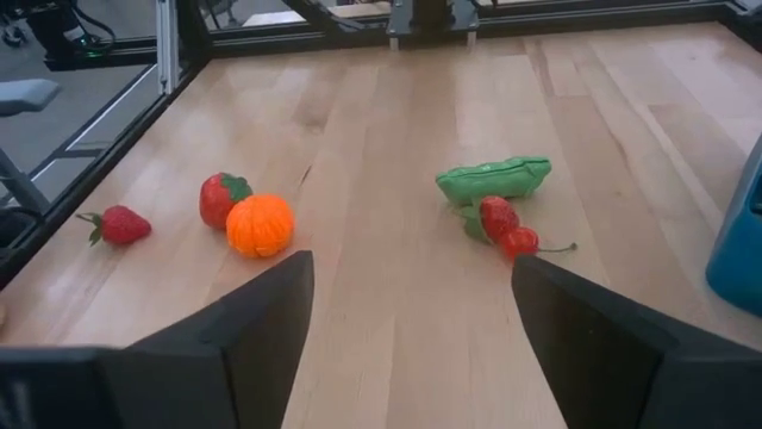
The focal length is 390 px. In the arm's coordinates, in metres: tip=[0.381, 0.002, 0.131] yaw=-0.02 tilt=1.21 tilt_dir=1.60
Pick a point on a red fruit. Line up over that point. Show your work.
Red fruit: at (123, 227)
Where the gripper would land: below the image
Error right in the image ≈ -0.246 m
Error up in the image ≈ 0.168 m
Image right, in the arm's axes = (cos(yaw), sin(yaw)) = (cos(-0.02), sin(-0.02)) = (1.000, -0.020)
Image up, in the arm's axes = (-sin(yaw), cos(yaw)) = (0.020, 1.000)
Move = error right × image right + error up × image up = -0.246 × (1.000, -0.020) + 0.168 × (0.020, 1.000) = (-0.243, 0.173) m
Target = tip + move = (0.381, 0.002) + (-0.243, 0.173) = (0.138, 0.175) m
Distance to move = √((-0.243)² + 0.173²) = 0.298 m
Lined up to begin with (within 0.02 m)? 0.298 ≥ 0.02, so no
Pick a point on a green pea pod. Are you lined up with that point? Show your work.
Green pea pod: at (508, 179)
Where the gripper would land: below the image
Error right in the image ≈ 0.078 m
Error up in the image ≈ 0.179 m
Image right, in the arm's axes = (cos(yaw), sin(yaw)) = (cos(-0.02), sin(-0.02)) = (1.000, -0.020)
Image up, in the arm's axes = (-sin(yaw), cos(yaw)) = (0.020, 1.000)
Move = error right × image right + error up × image up = 0.078 × (1.000, -0.020) + 0.179 × (0.020, 1.000) = (0.082, 0.177) m
Target = tip + move = (0.381, 0.002) + (0.082, 0.177) = (0.463, 0.179) m
Distance to move = √(0.082² + 0.177²) = 0.195 m
Lined up (within 0.02 m)? 0.195 ≥ 0.02, so no
